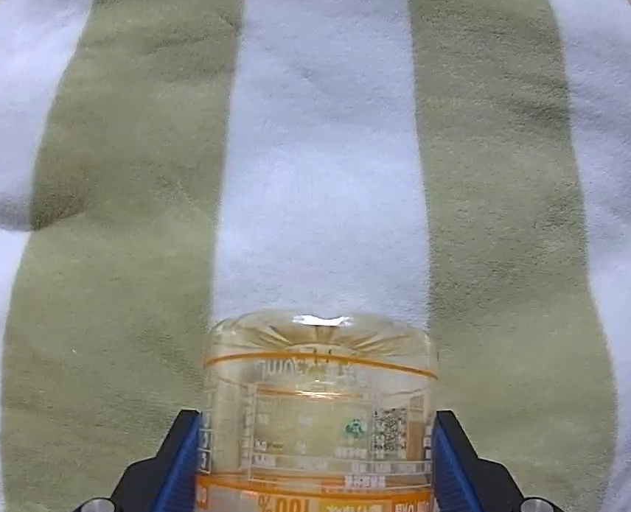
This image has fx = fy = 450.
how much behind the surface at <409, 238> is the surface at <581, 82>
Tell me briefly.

0.024 meters more distance.

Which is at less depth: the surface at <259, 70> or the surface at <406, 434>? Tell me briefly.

The surface at <406, 434>, by the look of it.

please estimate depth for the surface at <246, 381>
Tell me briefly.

0.092 meters from the camera.

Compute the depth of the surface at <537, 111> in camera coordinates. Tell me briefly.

0.177 meters, roughly.

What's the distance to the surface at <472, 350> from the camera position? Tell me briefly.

Looks like 0.147 meters.

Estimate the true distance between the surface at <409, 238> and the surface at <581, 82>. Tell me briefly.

Best guess: 0.126 meters.

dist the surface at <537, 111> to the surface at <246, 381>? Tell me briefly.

Somewhere around 0.167 meters.

